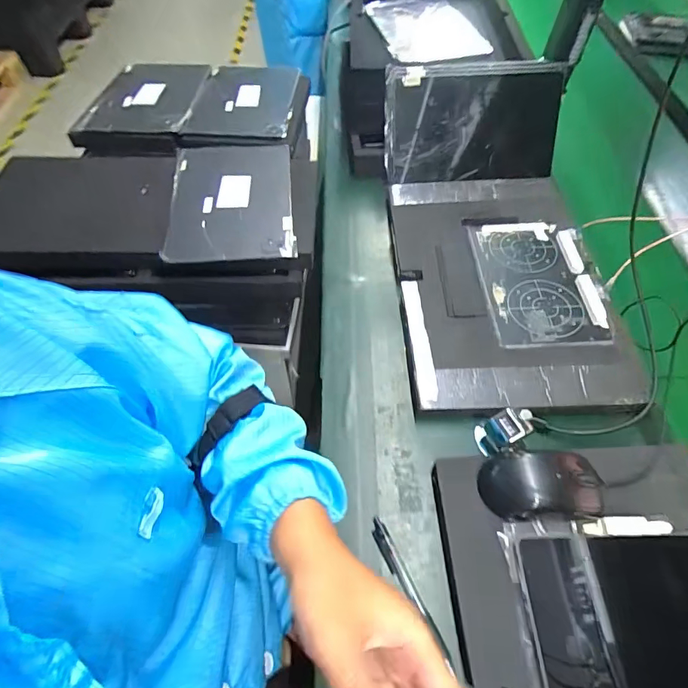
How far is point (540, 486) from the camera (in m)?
0.39
